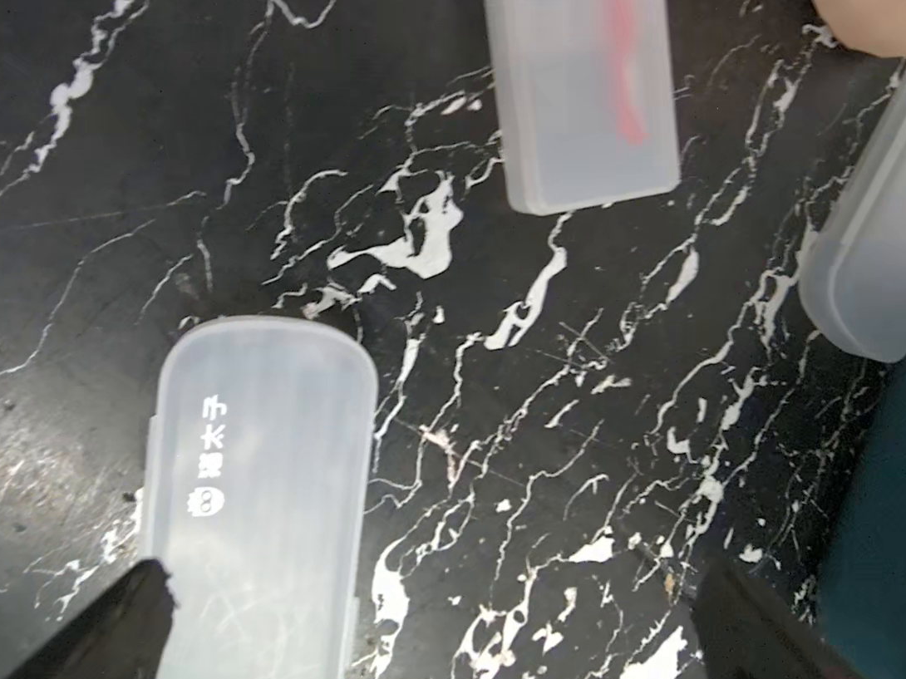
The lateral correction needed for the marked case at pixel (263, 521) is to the left.
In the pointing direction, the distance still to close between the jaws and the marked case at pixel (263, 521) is 7.4 centimetres.
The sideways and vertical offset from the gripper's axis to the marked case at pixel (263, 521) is 6.0 centimetres to the left and 7.1 centimetres down.
